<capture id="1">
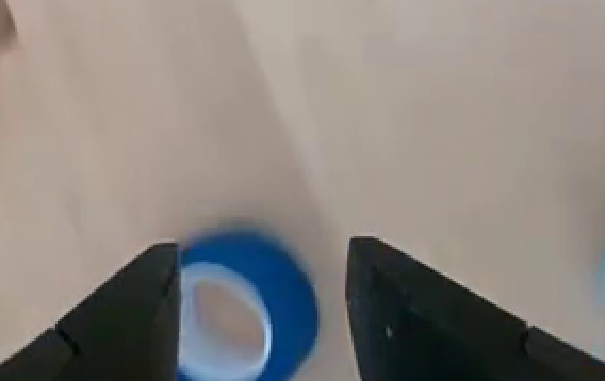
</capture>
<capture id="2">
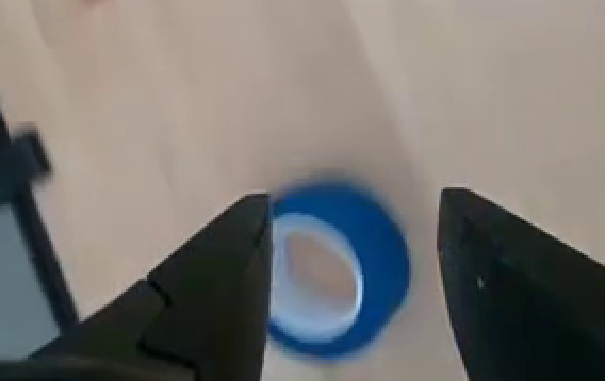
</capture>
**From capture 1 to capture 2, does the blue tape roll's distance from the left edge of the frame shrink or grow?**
Grow.

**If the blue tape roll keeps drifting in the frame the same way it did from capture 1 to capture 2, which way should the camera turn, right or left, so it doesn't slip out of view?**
Right.

